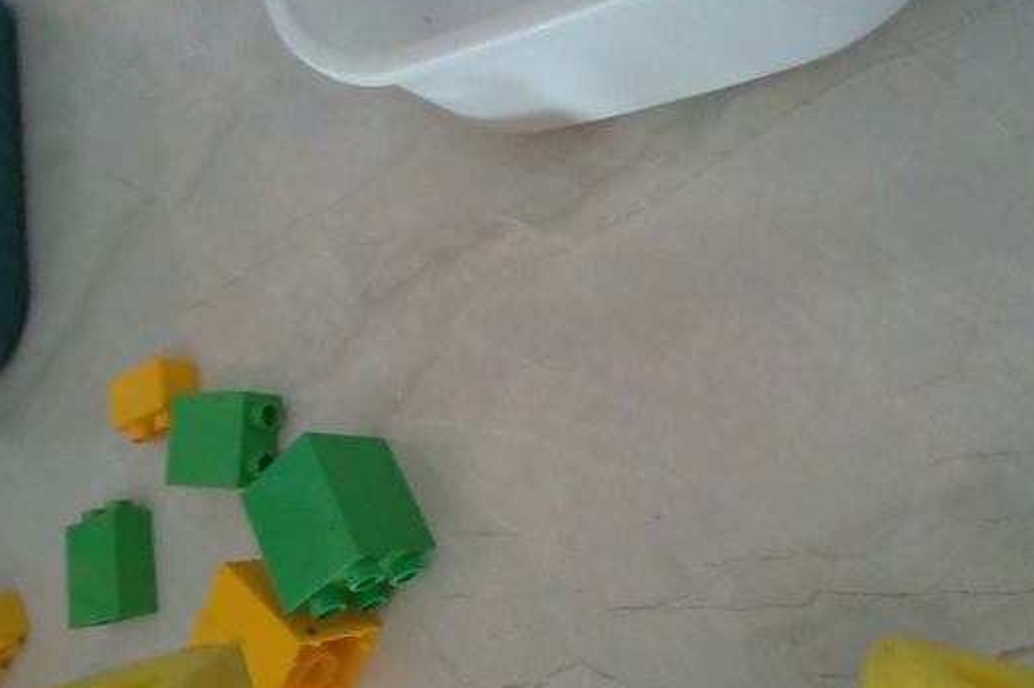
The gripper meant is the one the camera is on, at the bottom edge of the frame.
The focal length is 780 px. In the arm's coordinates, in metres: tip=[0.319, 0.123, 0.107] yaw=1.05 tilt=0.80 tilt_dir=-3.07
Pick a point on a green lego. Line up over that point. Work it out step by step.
Green lego: pixel (337, 518)
Going straight down, the gripper lands at: (764, 611)
Error right in the image ~ -0.100 m
Error up in the image ~ 0.021 m
Image right, in the arm's axes = (cos(yaw), sin(yaw)) = (cos(1.05), sin(1.05)) = (0.498, 0.867)
Image up, in the arm's axes = (-sin(yaw), cos(yaw)) = (-0.867, 0.498)
Move = error right * image right + error up * image up = -0.100 * (0.498, 0.867) + 0.021 * (-0.867, 0.498) = (-0.068, -0.076) m
Target = tip + move = (0.319, 0.123) + (-0.068, -0.076) = (0.251, 0.047) m
Distance to move = sqrt((-0.068)**2 + (-0.076)**2) = 0.102 m
Lined up to begin with (within 0.02 m)? 0.102 >= 0.02, so no
